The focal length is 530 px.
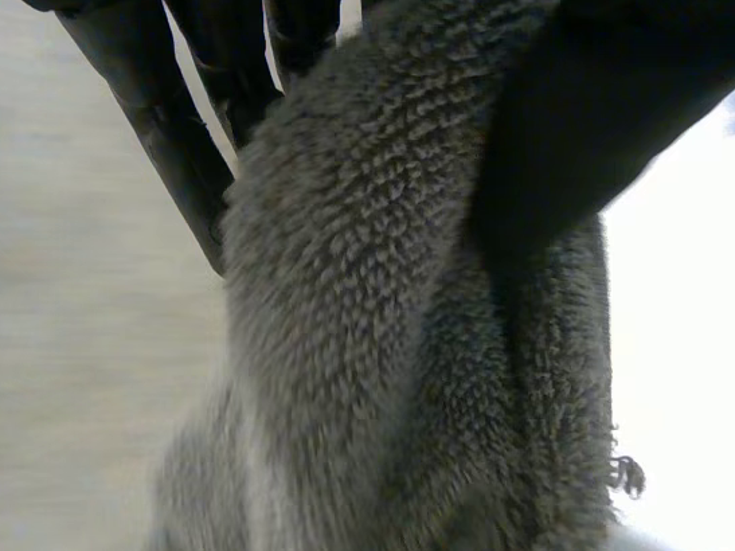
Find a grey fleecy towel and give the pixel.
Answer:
(378, 351)

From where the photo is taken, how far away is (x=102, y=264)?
59.8 cm

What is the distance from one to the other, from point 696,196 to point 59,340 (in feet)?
2.317

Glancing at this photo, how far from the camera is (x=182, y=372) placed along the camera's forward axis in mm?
619

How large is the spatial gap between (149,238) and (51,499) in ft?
0.992

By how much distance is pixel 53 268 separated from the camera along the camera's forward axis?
22.96 inches

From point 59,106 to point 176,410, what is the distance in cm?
36.7

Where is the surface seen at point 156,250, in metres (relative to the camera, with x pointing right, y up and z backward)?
(-0.244, 0.029, -0.615)

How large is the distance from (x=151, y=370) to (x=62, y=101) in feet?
1.042

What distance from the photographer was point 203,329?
24.70 inches

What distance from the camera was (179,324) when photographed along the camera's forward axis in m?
0.620

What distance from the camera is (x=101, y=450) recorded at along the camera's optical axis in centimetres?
59.1

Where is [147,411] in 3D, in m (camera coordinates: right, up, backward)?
(-0.252, -0.156, -0.606)

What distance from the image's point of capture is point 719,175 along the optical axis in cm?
55.4

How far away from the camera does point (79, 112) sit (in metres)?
0.595
